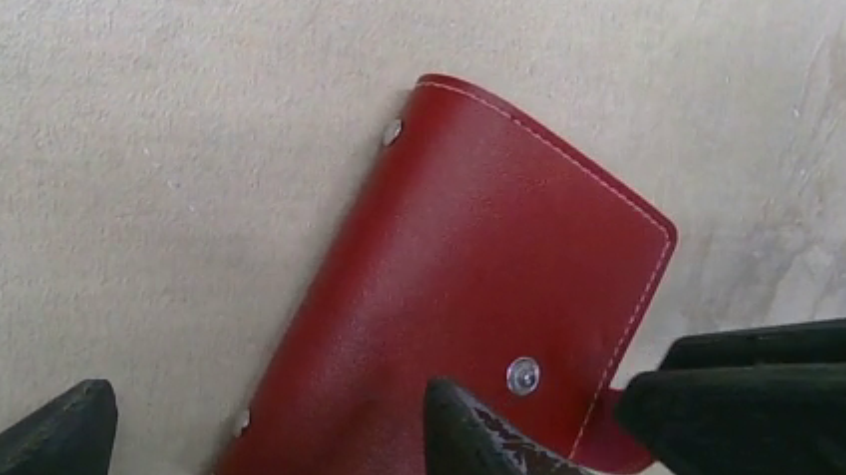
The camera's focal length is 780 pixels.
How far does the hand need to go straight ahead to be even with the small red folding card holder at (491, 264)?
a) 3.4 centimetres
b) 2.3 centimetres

a

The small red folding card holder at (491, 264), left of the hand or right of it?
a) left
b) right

b

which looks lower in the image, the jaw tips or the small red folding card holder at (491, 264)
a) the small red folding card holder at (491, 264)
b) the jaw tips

b

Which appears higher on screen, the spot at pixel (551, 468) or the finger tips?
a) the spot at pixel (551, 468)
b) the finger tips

b

